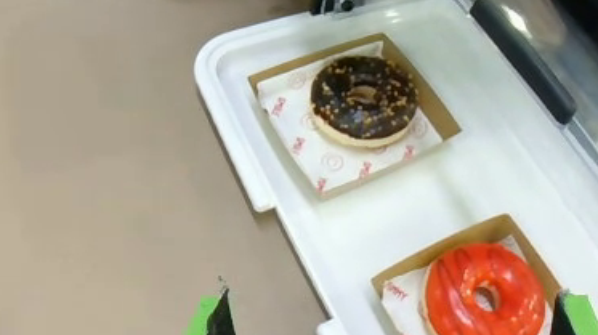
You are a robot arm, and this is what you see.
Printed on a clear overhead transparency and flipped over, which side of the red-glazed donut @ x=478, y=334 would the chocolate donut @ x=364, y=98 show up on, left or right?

right

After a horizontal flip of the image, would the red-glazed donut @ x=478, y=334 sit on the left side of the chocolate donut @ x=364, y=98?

yes

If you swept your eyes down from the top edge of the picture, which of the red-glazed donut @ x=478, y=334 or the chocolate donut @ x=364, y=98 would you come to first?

the chocolate donut

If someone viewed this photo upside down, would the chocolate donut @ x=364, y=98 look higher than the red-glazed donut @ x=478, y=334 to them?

no

